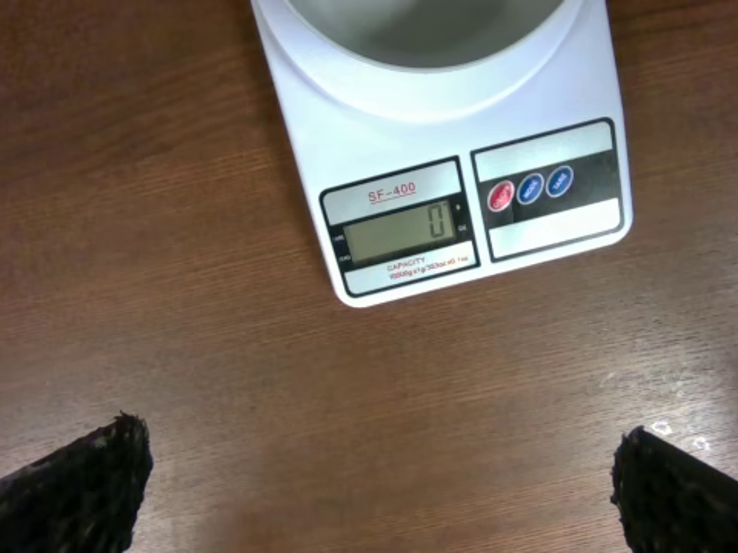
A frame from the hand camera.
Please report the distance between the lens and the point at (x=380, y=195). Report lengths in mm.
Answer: about 237 millimeters
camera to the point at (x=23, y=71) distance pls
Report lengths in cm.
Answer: about 25.3 centimeters
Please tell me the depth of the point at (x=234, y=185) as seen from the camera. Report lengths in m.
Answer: about 0.259 meters
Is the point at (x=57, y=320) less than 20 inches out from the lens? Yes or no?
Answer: yes
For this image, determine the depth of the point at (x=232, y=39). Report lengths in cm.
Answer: about 24.7 centimeters
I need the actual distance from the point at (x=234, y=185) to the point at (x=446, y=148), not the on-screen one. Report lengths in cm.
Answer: about 11.0 centimeters
